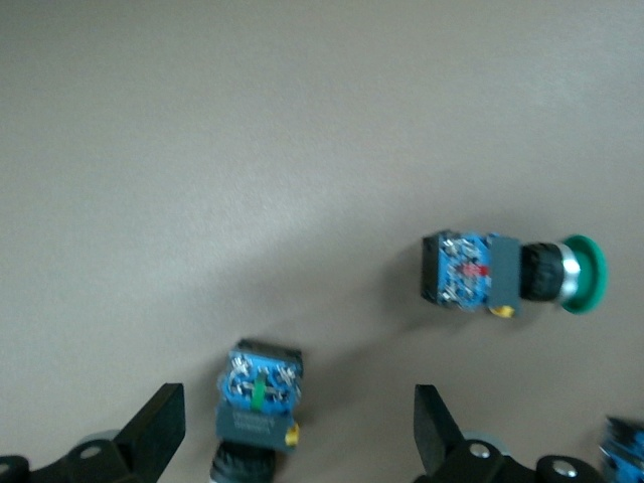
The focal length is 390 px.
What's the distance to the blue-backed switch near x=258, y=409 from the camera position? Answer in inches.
6.9in

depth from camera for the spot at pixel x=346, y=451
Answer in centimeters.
20.4cm

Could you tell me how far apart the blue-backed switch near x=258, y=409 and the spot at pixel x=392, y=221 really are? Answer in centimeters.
11.3cm

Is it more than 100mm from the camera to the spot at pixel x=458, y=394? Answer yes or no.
Yes

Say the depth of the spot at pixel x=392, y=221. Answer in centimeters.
20.6cm

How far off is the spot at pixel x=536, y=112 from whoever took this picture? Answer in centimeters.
21.3cm

